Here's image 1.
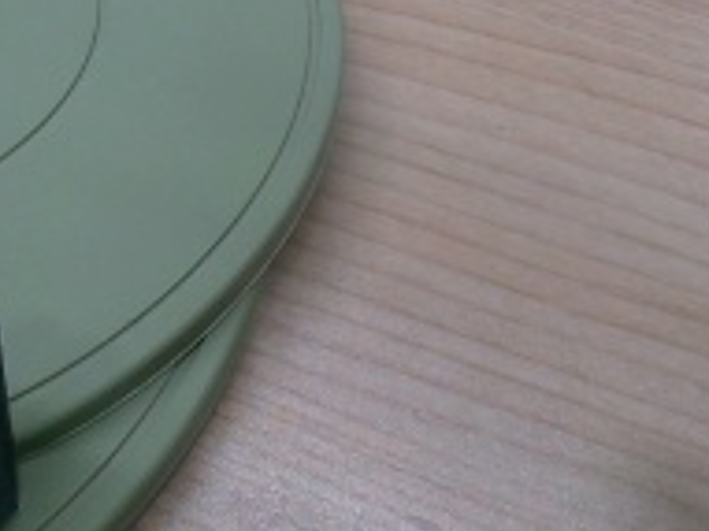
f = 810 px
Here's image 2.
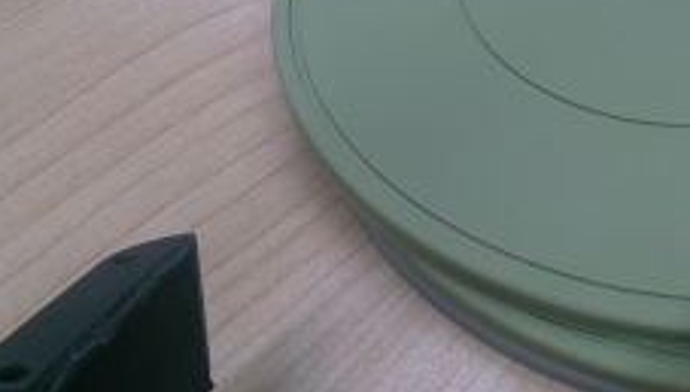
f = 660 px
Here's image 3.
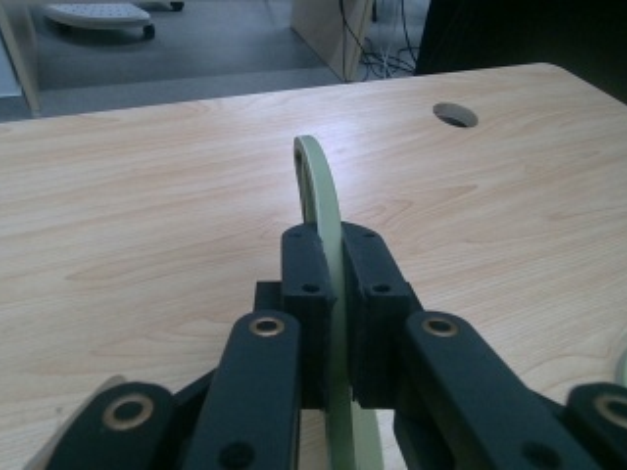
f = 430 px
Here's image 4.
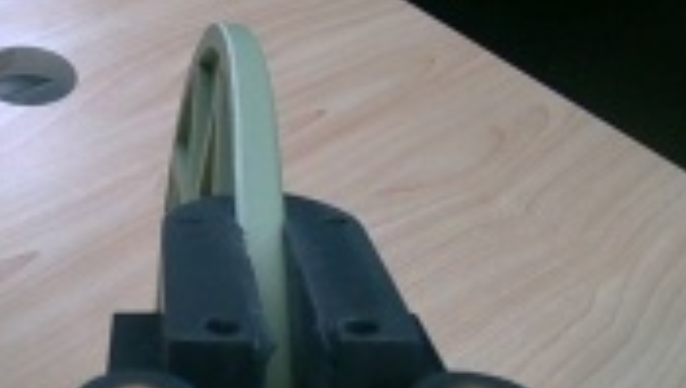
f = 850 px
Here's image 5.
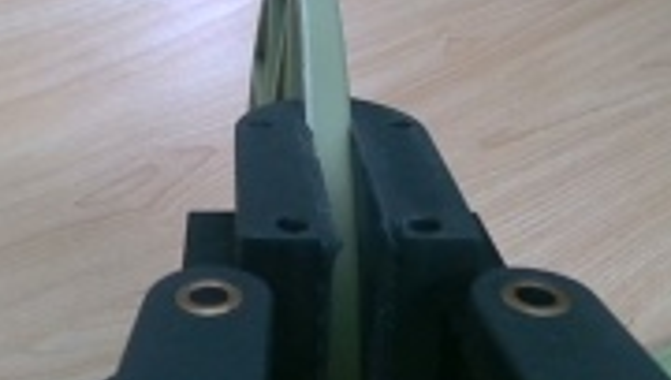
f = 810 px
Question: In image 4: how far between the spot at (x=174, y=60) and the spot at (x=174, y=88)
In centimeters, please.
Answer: 2.4

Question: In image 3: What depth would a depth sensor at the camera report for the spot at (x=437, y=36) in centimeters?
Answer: 142.4

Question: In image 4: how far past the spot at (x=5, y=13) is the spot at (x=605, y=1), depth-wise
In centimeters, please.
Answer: 49.2

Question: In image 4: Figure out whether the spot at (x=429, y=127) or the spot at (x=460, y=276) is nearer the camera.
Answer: spot at (x=460, y=276)

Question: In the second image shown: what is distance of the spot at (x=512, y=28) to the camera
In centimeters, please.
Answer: 13.3

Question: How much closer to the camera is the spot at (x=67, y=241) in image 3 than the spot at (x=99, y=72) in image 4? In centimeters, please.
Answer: 14.8

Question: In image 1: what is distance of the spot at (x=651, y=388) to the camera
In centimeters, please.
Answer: 11.6

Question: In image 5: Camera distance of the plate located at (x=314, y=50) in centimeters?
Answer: 12.0

